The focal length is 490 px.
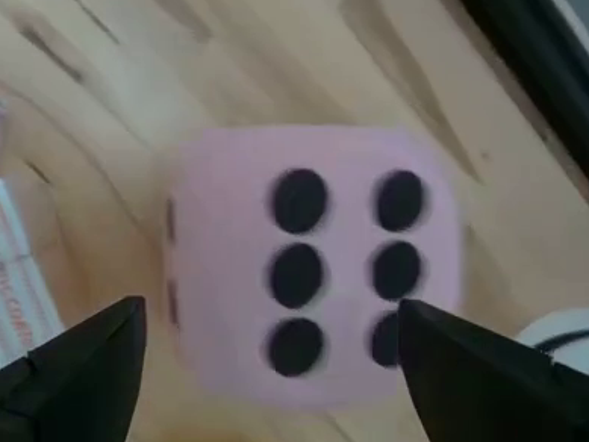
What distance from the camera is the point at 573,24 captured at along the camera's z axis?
0.239 meters

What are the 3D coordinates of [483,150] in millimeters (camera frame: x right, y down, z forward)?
(87, -33, 243)

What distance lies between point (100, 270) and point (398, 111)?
0.476ft

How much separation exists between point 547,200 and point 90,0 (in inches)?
8.92

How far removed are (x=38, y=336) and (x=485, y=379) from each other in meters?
0.103

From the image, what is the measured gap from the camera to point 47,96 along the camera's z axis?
6.84 inches

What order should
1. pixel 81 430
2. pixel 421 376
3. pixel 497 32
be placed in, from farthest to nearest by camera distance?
pixel 497 32
pixel 421 376
pixel 81 430

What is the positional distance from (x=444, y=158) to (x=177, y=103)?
0.124 metres

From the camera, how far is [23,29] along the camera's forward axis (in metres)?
0.169

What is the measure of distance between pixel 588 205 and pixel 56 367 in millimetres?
271

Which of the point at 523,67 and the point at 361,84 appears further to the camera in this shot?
the point at 523,67

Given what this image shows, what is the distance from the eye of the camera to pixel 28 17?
170 mm

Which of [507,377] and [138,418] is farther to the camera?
[138,418]

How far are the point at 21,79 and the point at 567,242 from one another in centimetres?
26.1

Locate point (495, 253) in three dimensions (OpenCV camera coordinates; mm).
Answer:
(95, 16, 250)

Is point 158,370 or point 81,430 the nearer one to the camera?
point 81,430

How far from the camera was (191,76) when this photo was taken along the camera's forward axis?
0.193m

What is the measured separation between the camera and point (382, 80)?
223 millimetres

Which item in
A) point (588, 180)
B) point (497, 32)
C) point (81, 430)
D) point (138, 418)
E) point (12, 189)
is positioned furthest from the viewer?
point (588, 180)

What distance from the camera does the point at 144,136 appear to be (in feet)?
0.615

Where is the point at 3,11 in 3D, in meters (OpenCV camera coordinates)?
(-0.105, -0.076, 0.167)

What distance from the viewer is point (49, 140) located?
0.574ft

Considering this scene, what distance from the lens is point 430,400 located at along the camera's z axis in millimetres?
95
